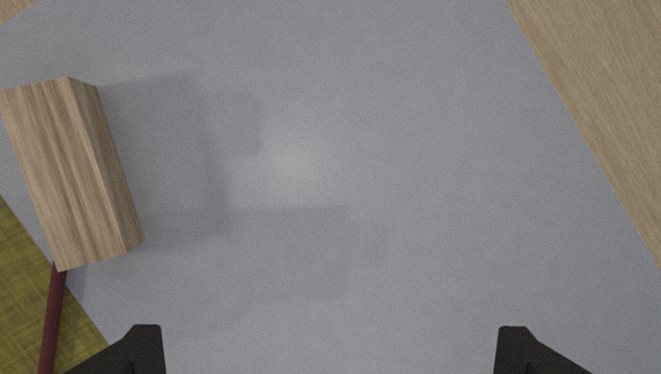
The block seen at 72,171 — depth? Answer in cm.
19.6 centimetres.

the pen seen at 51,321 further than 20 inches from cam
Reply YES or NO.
NO.

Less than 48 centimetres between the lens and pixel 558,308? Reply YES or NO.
YES.

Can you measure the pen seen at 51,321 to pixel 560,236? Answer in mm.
351 millimetres.

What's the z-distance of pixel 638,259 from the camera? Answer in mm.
298 millimetres.

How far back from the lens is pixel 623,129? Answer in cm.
129.8 centimetres.

